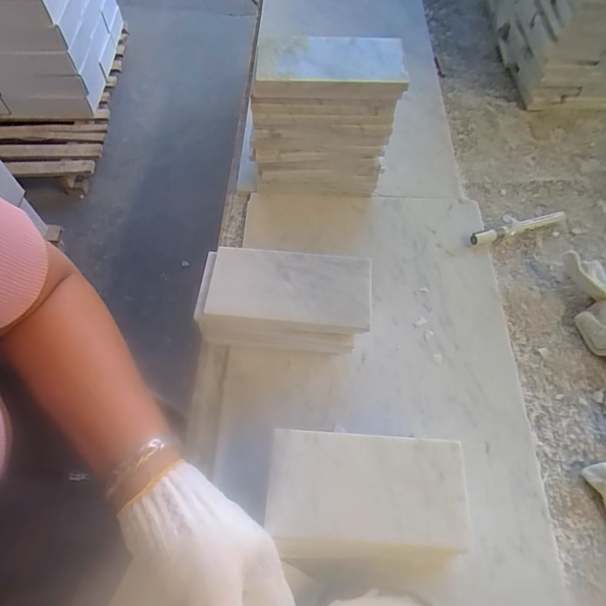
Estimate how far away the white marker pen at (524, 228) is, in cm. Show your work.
Edges: (470, 241), (566, 215)
Real size parallel to the image plane ≈ 12.4 cm
Apparent size = √((566 − 470)² + (241 − 215)²) = 99 px
Focal length ≈ 410 px
Depth = focal length × real size ÷ apparent size = 410 × 12.4 ÷ 99 = 51.4 cm
